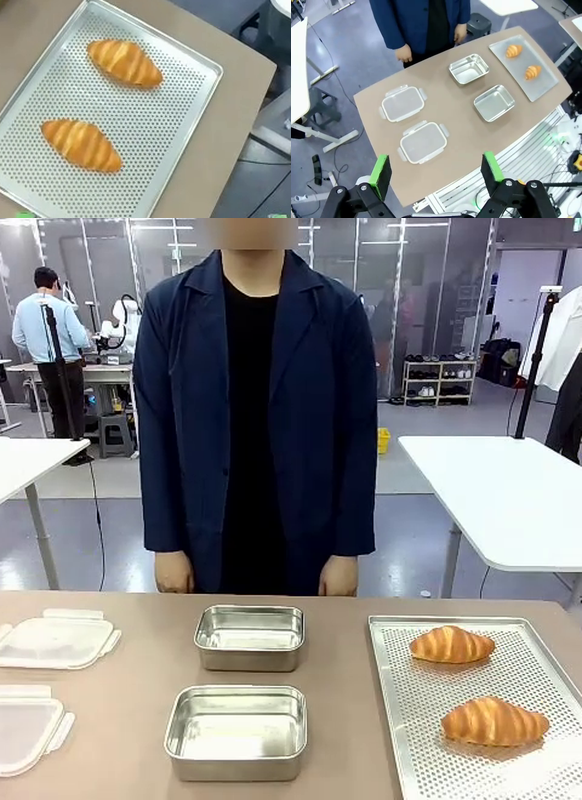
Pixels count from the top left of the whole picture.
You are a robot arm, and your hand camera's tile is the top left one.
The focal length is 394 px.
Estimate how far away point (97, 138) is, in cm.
63.3
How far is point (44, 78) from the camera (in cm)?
69.0
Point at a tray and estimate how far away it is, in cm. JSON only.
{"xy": [32, 168], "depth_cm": 63.4}
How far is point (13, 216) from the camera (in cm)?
60.4
